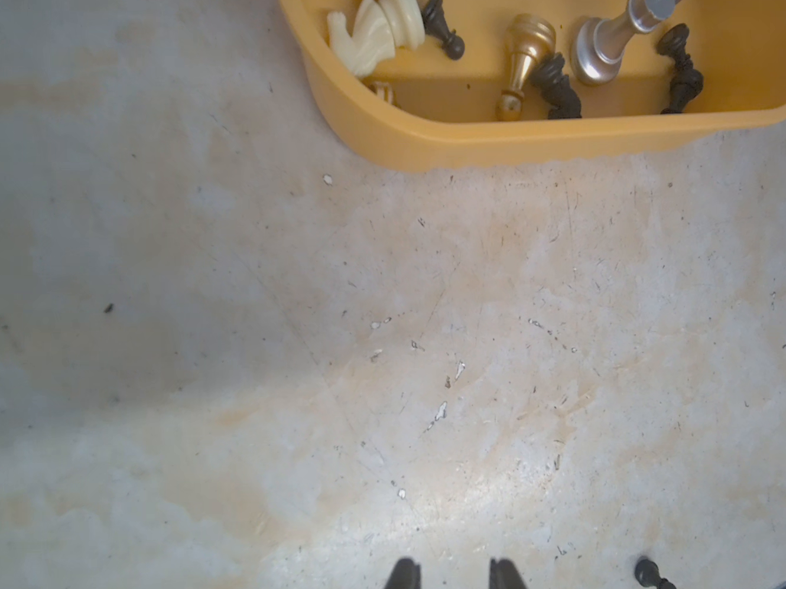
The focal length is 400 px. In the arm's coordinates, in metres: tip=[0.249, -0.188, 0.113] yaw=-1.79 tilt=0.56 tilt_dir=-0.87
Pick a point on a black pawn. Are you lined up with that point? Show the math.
Black pawn: at (687, 82)
Where the gripper would land: (365, 448)
Offset right in the picture: about 0.177 m
Offset up in the picture: about 0.181 m
Picture right, in the arm's axes = (cos(yaw), sin(yaw)) = (cos(-1.79), sin(-1.79)) = (-0.217, -0.976)
Picture up, in the arm's axes = (-sin(yaw), cos(yaw)) = (0.976, -0.217)
Move = offset right * picture right + offset up * picture up = 0.177 * (-0.217, -0.976) + 0.181 * (0.976, -0.217) = (0.138, -0.212) m
Target = tip + move = (0.249, -0.188) + (0.138, -0.212) = (0.387, -0.400) m
Distance to move = sqrt(0.138^2 + (-0.212)^2) = 0.253 m
Lined up (within 0.02 m)? 0.253 >= 0.02, so no
